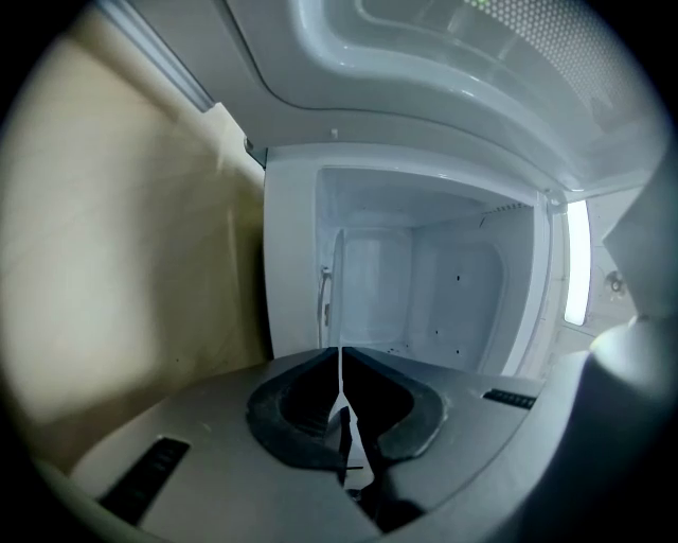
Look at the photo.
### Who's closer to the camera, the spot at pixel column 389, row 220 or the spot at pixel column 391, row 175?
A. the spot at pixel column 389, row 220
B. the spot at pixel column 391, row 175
B.

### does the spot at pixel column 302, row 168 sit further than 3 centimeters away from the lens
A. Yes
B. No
A.

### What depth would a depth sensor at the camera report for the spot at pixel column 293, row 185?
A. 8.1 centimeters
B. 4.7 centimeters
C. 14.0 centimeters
A.

